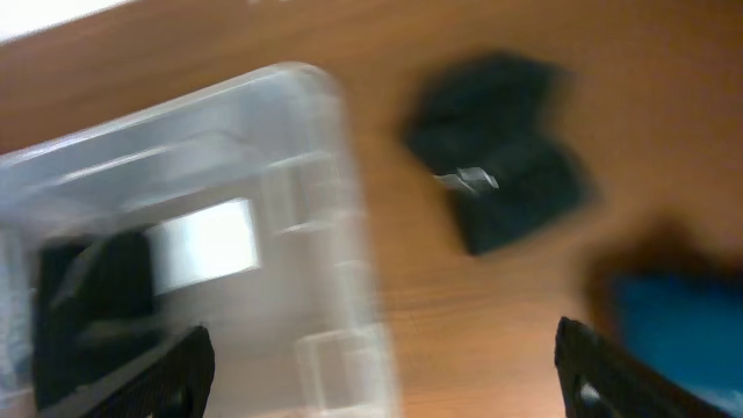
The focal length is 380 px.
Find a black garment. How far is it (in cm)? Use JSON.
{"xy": [473, 132], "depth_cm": 34.9}
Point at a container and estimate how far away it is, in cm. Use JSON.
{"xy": [221, 167], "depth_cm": 35.7}
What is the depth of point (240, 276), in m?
0.372
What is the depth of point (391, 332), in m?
0.339
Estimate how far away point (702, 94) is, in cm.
32.0
